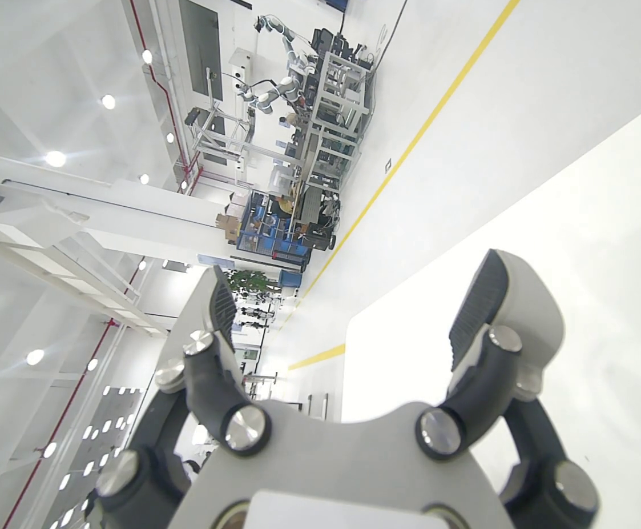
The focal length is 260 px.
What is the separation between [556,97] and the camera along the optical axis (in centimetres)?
92.0

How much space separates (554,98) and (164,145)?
25.030 feet

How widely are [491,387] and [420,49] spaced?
127.14 inches

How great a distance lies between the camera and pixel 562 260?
9.40 inches

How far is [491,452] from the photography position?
0.902ft

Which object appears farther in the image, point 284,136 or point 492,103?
point 284,136

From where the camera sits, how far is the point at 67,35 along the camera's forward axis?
399.8cm

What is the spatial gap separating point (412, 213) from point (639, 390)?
6.021 feet

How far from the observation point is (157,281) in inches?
308.57

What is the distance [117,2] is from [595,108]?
22.813ft

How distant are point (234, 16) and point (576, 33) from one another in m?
6.55

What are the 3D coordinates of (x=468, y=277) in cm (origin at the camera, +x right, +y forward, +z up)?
(22.3, 35.9, -1.8)

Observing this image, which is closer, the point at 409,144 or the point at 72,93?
the point at 409,144

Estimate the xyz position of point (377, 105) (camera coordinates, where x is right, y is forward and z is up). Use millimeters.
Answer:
(791, 3295, 2202)

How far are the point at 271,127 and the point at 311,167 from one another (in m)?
1.17

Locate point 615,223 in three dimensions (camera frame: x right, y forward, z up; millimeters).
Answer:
(266, 201, 37)

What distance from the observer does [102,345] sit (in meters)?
7.27

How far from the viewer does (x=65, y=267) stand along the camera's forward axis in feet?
16.73

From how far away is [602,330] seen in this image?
0.20 metres

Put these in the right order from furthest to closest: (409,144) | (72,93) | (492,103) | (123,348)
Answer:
(123,348) > (72,93) > (409,144) > (492,103)

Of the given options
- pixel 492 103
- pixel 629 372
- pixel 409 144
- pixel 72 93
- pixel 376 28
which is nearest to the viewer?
pixel 629 372

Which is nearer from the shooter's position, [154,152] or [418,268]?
[418,268]

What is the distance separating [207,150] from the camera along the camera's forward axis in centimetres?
417.7
